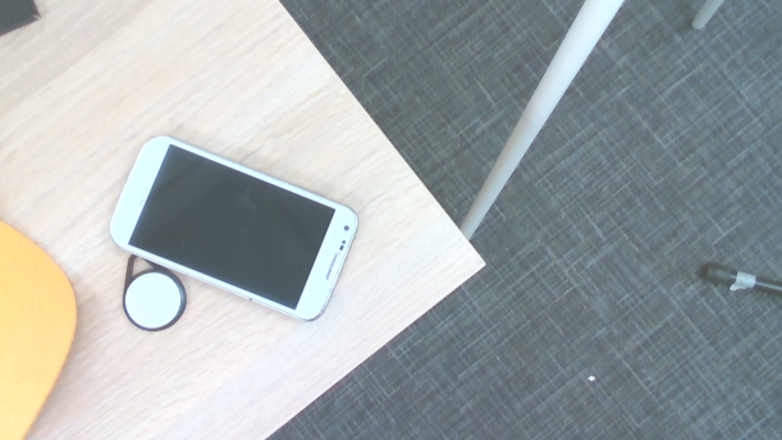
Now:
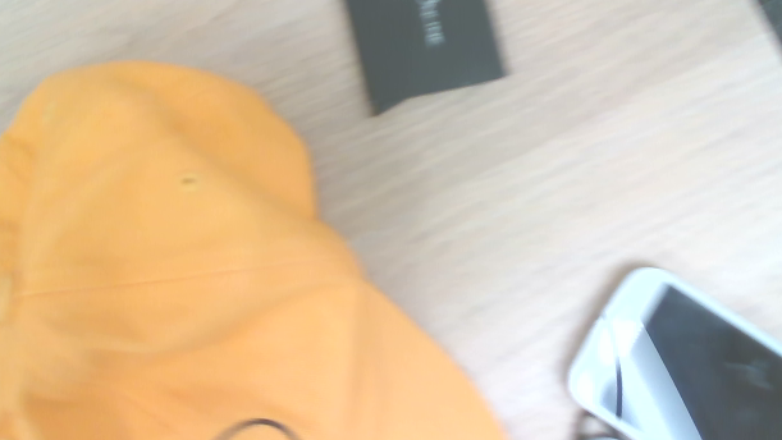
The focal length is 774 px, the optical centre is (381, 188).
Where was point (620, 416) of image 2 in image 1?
[151, 250]
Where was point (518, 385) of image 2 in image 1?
[84, 246]
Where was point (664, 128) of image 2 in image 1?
[166, 33]
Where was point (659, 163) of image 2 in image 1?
[166, 59]
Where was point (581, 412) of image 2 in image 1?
[130, 256]
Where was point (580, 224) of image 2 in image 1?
[114, 116]
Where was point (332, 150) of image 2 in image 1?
out of view
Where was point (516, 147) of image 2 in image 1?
[57, 68]
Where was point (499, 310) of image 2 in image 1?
[62, 193]
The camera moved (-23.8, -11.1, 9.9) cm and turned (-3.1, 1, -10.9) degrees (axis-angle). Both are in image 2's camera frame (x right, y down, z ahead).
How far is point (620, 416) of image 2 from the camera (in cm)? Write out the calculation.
Same point in image 1: (151, 250)
Lens distortion: small
With the camera's turn undone = (151, 250) rotated by (3.1, -1, 10.9) degrees = (133, 162)
Disparity in x = 133 - 620 = -487 px
Pixels from centre = 133 - 381 = -248 px
Depth = (focal length * move right - pixels from centre * move ahead) / disparity = (774 * (-23.8) - (-248) * 9.9) / (-487) = (-18421.2 - (-2455.2)) / (-487) = -15966 / (-487) = 32.8 cm
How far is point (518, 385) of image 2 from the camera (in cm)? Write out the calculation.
Same point in image 1: (84, 246)
Lens distortion: small
With the camera's turn undone = (84, 246) rotated by (3.1, -1, 10.9) degrees = (67, 146)
Disparity in x = 67 - 518 = -451 px
Pixels from centre = 67 - 381 = -314 px
Depth = (focal length * move right - pixels from centre * move ahead) / disparity = (774 * (-23.8) - (-314) * 9.9) / (-451) = (-18421.2 - (-3108.6)) / (-451) = -15312.6 / (-451) = 34.0 cm
